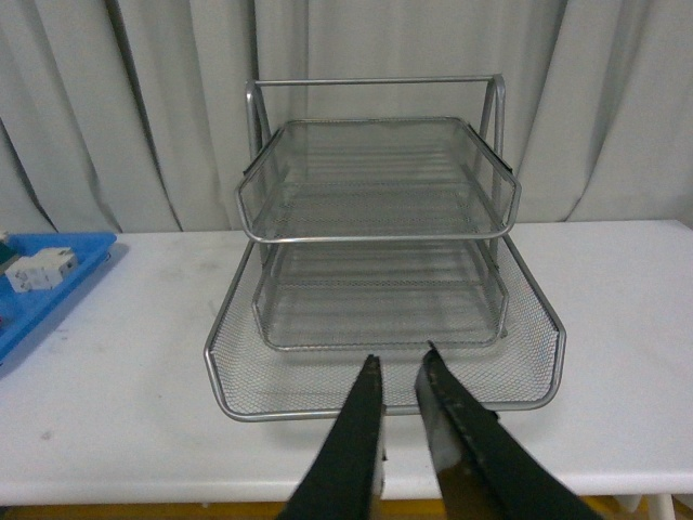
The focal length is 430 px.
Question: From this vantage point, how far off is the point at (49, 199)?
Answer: 69.9 centimeters

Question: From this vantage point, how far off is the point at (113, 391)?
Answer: 44.7 centimeters

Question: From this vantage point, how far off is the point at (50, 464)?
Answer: 37.8 centimeters

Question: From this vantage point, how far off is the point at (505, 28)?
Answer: 56.0 centimeters

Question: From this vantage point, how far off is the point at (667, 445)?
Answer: 37.6 centimeters

